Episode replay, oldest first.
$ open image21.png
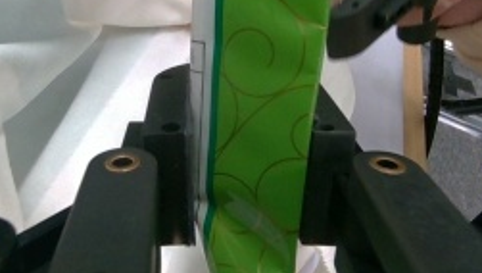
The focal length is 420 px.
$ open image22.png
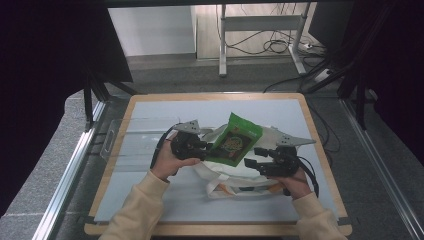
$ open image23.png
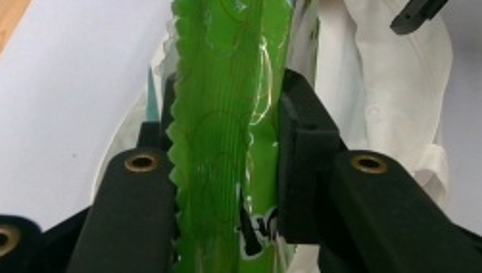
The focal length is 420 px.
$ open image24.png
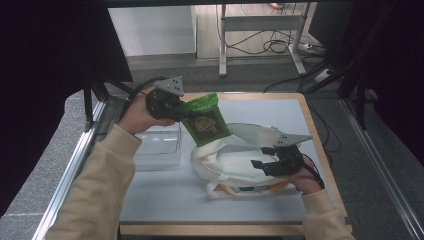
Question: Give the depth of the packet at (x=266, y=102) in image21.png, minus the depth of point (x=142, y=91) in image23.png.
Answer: -32.3 cm.

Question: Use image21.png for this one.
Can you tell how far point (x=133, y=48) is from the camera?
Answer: 30.7 cm.

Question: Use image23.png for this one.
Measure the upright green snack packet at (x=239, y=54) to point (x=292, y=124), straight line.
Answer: 1.8 cm.

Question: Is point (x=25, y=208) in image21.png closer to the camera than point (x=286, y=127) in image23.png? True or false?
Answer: False.

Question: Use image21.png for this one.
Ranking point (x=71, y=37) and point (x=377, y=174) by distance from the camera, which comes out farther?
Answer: Point (x=71, y=37).

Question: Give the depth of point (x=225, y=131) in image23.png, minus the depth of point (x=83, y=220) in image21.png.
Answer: 2.3 cm.

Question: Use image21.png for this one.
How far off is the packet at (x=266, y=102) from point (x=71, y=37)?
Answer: 22.5 cm.

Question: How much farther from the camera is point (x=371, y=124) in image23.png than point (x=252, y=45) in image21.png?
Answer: 26.7 cm.

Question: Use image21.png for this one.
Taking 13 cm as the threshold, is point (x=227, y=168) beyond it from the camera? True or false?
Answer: False.

